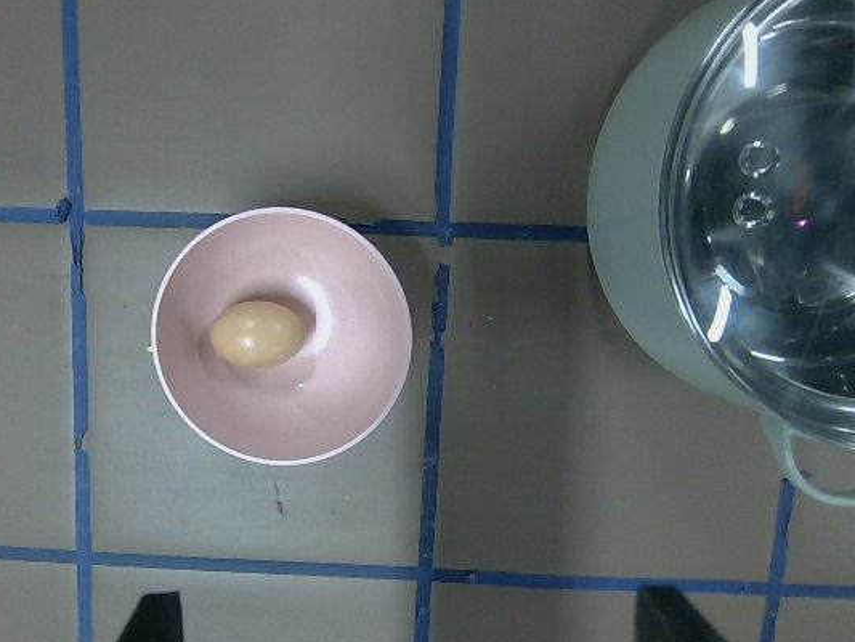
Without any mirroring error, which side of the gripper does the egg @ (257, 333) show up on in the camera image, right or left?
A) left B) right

A)

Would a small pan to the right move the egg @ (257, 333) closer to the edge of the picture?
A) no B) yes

B)

